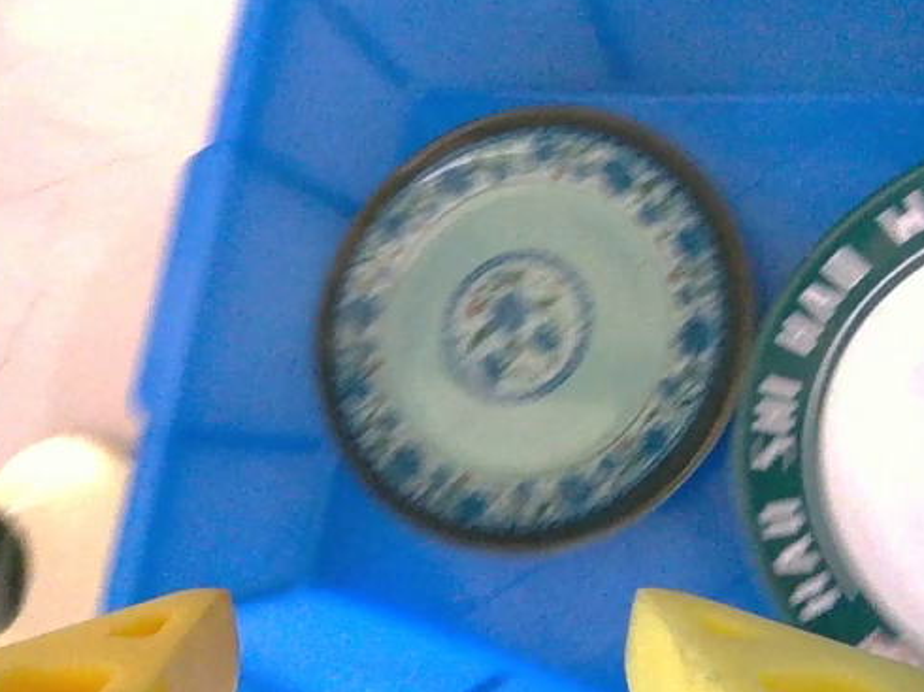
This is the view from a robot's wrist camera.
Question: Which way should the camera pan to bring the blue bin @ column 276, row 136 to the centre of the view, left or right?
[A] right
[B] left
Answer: [B]

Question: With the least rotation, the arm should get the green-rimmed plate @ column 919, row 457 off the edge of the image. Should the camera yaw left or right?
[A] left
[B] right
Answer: [A]

